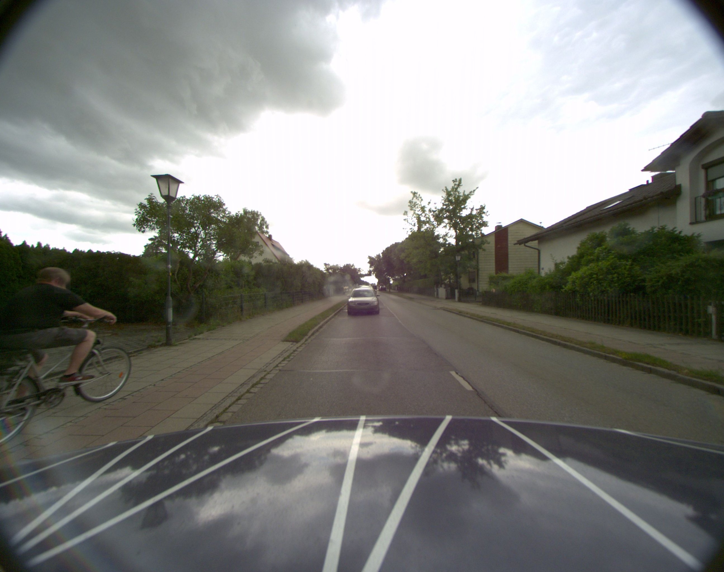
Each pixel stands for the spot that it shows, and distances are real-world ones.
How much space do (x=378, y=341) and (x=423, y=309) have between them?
10486 millimetres

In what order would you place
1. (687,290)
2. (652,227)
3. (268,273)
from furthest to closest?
(268,273)
(652,227)
(687,290)

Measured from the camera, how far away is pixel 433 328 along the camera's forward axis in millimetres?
9571

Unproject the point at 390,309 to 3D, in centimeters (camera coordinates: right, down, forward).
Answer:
(187, 139, 1755)

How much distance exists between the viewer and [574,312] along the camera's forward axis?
9.77 m

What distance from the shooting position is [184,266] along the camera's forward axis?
10.7 meters

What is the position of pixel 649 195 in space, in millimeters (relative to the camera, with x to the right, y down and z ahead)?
(13398, -4374, 11922)

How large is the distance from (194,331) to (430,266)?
23036 mm

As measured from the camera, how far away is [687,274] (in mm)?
6392

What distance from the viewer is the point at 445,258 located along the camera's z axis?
30.7m

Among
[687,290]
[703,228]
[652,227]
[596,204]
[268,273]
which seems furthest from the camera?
[596,204]

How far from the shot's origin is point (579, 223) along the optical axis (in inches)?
545

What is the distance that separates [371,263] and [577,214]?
2034 inches

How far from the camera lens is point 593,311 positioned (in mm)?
8886

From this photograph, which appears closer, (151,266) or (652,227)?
(151,266)

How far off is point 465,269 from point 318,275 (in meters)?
15.5

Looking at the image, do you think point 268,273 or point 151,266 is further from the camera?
point 268,273

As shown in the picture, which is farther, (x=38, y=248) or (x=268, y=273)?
(x=268, y=273)

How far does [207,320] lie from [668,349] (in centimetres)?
1307

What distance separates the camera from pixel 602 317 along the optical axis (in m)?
8.77

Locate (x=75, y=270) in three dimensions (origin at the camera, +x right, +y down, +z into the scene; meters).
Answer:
(-10.58, -0.67, 9.34)

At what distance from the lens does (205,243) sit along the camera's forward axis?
875cm

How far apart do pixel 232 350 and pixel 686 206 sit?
16369 millimetres
